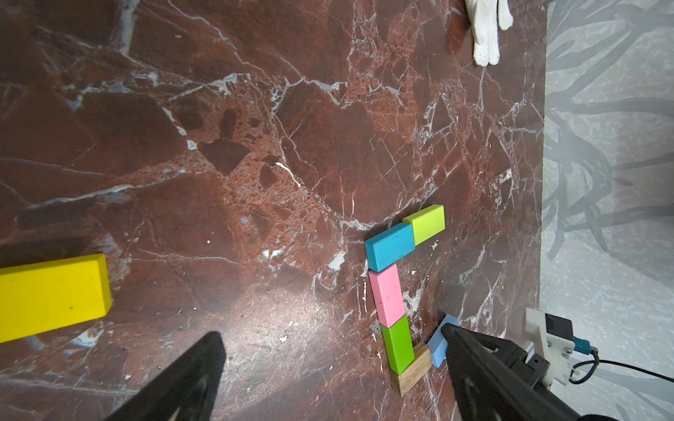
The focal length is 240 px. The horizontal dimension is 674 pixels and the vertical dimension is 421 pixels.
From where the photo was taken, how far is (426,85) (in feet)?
0.936

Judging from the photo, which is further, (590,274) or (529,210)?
(590,274)

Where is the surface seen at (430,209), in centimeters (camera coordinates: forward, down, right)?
(28.8, 0.0, 11.5)

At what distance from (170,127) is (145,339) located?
0.127 m

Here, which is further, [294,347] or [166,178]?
[294,347]

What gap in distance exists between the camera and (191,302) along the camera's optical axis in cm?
16.3

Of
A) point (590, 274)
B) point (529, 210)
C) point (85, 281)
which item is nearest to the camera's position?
point (85, 281)

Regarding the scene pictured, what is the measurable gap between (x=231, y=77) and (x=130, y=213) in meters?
0.105

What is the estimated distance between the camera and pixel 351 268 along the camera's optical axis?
24.0 centimetres

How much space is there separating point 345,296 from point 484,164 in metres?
0.307

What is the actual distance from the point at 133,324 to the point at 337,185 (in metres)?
0.173

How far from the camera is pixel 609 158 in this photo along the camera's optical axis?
0.503 m

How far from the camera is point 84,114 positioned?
12.8cm

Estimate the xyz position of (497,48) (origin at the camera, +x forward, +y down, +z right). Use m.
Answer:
(0.361, -0.230, 0.247)

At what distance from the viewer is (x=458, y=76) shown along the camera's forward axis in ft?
1.050

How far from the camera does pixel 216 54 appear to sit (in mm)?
161

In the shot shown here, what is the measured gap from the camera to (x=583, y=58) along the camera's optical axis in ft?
1.668

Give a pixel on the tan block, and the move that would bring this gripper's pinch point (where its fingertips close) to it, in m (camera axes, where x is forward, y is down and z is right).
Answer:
[410, 372], offset (0.186, 0.131, 0.089)
